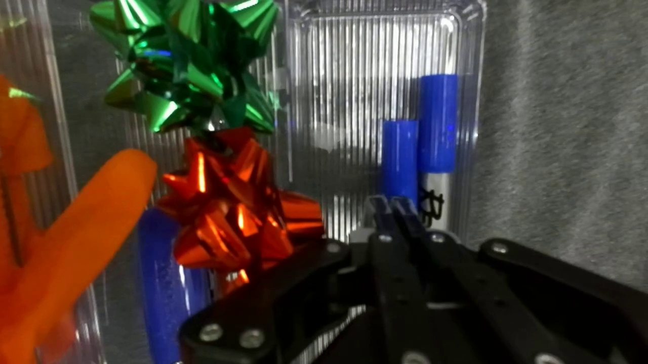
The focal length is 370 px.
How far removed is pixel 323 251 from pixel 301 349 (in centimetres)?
2.9

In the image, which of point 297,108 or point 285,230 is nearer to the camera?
point 285,230

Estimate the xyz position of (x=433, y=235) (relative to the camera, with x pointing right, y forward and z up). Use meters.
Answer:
(0.038, 0.129, -0.018)

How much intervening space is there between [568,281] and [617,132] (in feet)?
0.401

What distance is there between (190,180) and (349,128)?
0.090 meters

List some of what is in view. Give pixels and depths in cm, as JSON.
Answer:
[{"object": "red gift bow", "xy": [233, 202], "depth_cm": 12.0}, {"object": "marker bin", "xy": [349, 65], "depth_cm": 18.0}, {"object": "green gift bow", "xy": [193, 65], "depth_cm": 11.3}, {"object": "white-barrelled marker", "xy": [438, 122], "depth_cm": 16.7}, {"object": "blue-capped marker", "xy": [399, 152], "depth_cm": 17.0}]

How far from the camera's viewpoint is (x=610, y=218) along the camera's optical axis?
19.2 cm

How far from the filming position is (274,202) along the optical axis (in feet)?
0.412

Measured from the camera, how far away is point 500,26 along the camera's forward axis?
0.573 ft

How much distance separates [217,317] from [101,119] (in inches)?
5.71

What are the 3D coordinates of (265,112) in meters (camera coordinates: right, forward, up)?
(-0.021, 0.131, 0.025)

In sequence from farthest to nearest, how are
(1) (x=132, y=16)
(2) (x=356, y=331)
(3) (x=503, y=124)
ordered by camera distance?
(3) (x=503, y=124) → (1) (x=132, y=16) → (2) (x=356, y=331)

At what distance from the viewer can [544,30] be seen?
6.87 inches

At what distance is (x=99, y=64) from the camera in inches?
7.15

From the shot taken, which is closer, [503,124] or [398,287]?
[398,287]

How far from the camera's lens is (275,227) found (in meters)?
0.122

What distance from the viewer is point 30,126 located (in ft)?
0.395

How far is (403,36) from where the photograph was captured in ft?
0.580
